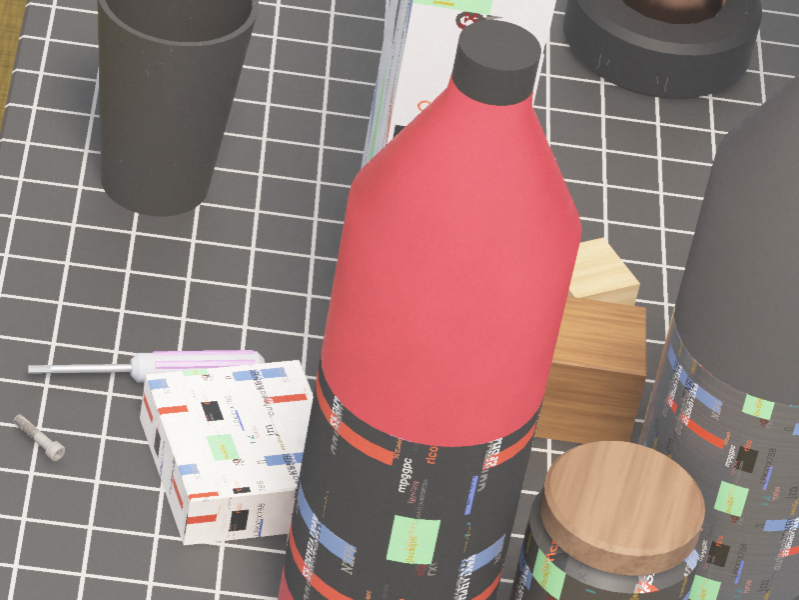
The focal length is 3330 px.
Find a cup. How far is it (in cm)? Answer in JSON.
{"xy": [167, 96], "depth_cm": 152.0}
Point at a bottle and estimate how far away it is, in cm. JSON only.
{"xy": [436, 343], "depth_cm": 122.1}
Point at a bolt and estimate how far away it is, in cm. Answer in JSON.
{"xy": [50, 446], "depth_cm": 143.7}
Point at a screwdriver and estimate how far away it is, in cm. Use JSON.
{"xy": [162, 363], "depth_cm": 147.8}
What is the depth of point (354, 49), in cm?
170.0
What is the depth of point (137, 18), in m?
1.56
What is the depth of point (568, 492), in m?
1.31
